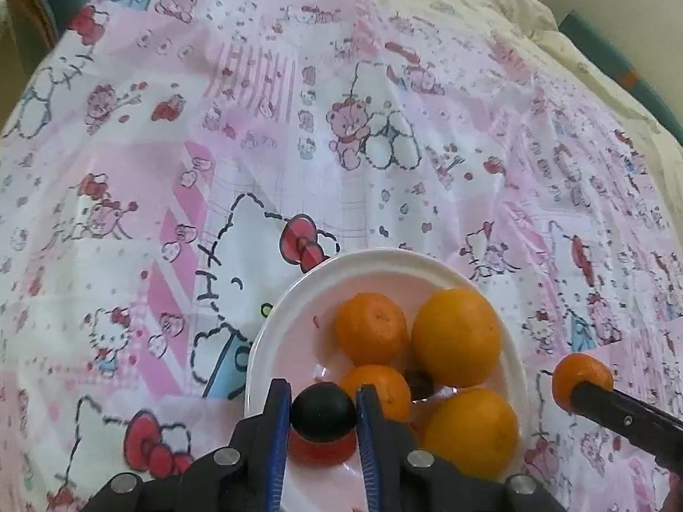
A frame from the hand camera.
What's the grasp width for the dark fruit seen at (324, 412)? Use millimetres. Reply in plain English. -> It measures about 22 mm.
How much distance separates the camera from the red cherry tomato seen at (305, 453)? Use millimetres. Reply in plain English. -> Roughly 171 mm from the viewpoint.
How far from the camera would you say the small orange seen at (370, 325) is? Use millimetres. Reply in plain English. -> Estimated at 196 mm.
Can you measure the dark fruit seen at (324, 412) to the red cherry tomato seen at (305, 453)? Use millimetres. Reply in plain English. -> approx 74 mm
